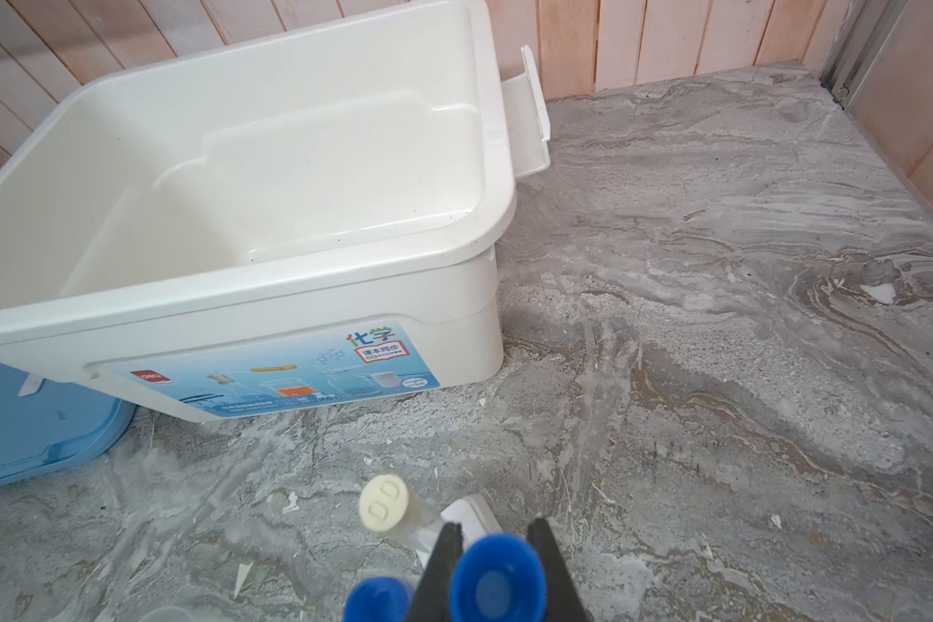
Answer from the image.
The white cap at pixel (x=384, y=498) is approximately 15 millimetres in width.
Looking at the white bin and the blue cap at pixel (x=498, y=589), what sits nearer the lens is the blue cap.
